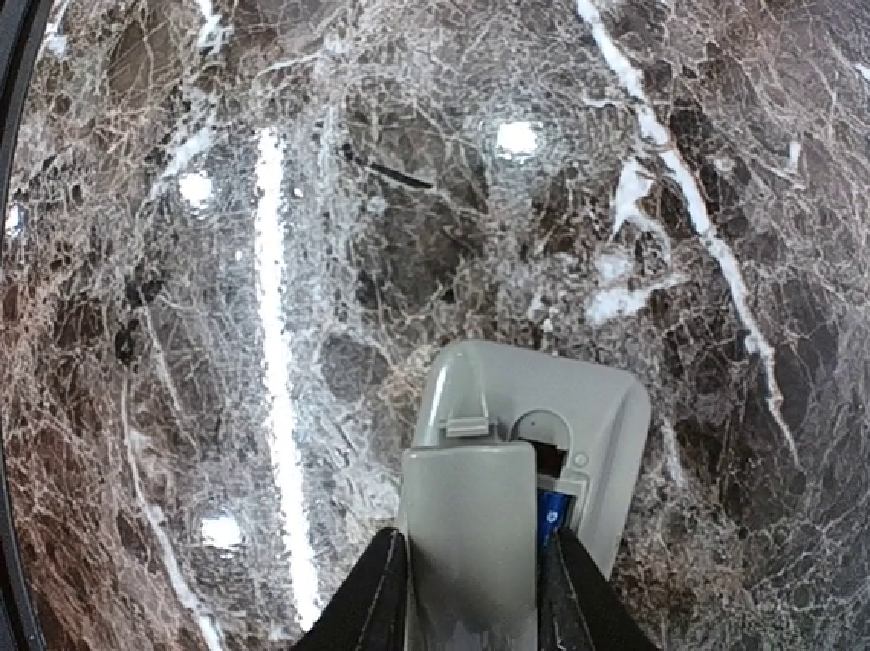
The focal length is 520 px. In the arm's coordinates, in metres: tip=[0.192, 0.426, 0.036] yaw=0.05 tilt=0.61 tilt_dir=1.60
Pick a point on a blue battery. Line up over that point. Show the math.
Blue battery: pixel (552, 505)
Spot straight below the gripper: (476, 551)
Offset right in the image: about 0.014 m
Offset up in the image: about 0.009 m
Image right, in the arm's axes = (cos(yaw), sin(yaw)) = (cos(0.05), sin(0.05)) = (0.999, 0.050)
Image up, in the arm's axes = (-sin(yaw), cos(yaw)) = (-0.050, 0.999)
Move = offset right * image right + offset up * image up = 0.014 * (0.999, 0.050) + 0.009 * (-0.050, 0.999) = (0.014, 0.010) m
Target = tip + move = (0.192, 0.426) + (0.014, 0.010) = (0.206, 0.436) m
Distance to move = sqrt(0.014^2 + 0.010^2) = 0.017 m
Lined up before moving (within 0.02 m)? 0.017 < 0.02, so yes
